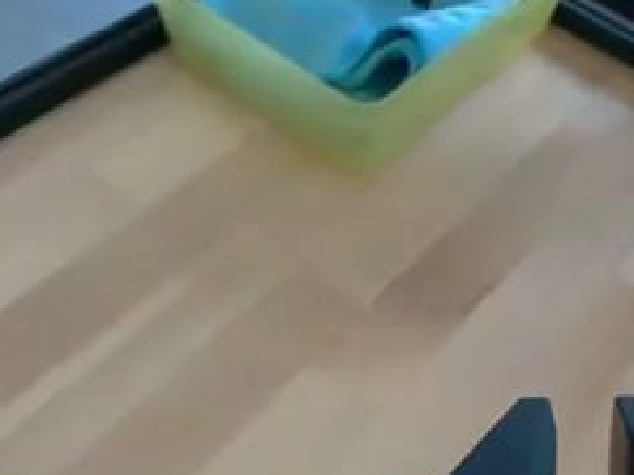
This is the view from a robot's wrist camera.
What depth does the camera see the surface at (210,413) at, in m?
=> 0.440 m.
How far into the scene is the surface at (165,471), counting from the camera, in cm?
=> 42.1 cm.
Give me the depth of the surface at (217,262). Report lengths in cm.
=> 50.2 cm.
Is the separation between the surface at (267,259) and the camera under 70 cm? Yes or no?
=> Yes.
